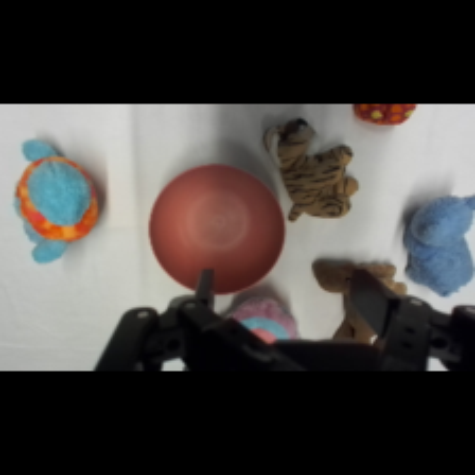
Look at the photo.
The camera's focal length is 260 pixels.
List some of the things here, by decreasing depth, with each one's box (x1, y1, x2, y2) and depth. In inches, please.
1. brown plush toy: [314, 263, 407, 344], 15.3 in
2. red bowl: [151, 165, 284, 295], 15.2 in
3. blue plush toy: [405, 197, 475, 297], 14.7 in
4. pink blue plush toy: [231, 297, 299, 344], 14.6 in
5. brown plush toy: [265, 119, 358, 221], 12.2 in
6. blue orange turtle plush: [15, 140, 100, 263], 11.3 in

